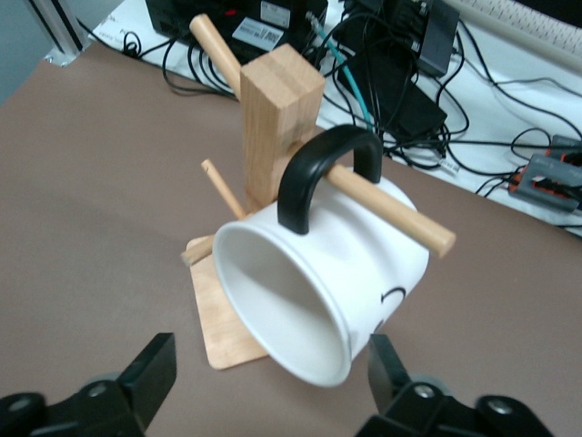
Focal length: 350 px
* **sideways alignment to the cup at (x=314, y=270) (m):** 0.02 right
